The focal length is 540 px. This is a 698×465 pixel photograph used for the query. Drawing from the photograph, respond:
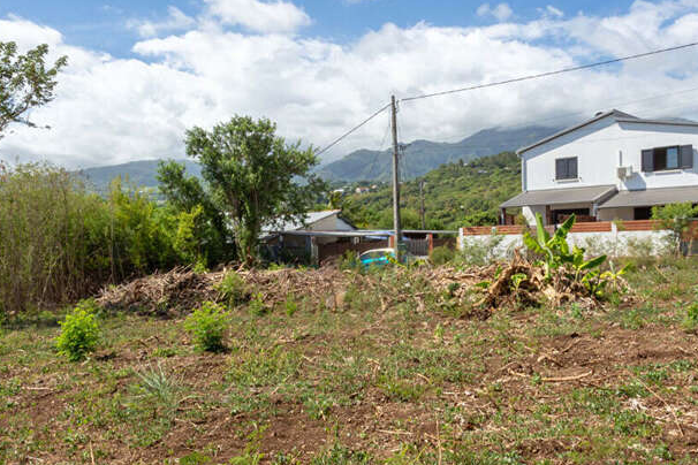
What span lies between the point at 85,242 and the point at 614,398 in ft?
38.2

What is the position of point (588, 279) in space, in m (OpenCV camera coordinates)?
(3.34, 0.68, 7.77)

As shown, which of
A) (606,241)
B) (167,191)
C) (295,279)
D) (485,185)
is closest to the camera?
(295,279)

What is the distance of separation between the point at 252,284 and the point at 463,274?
4142 mm

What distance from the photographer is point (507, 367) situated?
5.03m

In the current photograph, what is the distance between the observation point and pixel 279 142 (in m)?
18.3

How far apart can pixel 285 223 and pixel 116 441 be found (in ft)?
52.1

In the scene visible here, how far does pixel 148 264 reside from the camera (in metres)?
13.5

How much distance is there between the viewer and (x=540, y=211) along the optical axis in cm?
2384

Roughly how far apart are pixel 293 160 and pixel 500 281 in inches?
464

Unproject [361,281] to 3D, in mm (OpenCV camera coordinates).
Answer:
(194, 919, 9857)

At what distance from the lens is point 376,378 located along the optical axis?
4841mm

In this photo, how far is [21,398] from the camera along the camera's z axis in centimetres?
468

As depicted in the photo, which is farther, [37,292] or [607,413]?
[37,292]

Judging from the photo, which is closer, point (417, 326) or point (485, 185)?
point (417, 326)

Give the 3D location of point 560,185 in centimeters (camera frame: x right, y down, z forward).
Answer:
(904, -194, 2393)

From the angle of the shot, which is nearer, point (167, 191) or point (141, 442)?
point (141, 442)

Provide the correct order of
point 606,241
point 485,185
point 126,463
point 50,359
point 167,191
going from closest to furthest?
point 126,463 → point 50,359 → point 606,241 → point 167,191 → point 485,185

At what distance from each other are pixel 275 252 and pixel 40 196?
931 centimetres

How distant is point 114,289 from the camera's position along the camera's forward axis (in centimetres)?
1090

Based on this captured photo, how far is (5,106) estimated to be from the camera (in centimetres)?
1010

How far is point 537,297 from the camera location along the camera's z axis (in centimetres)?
782

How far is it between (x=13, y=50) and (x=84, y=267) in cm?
493
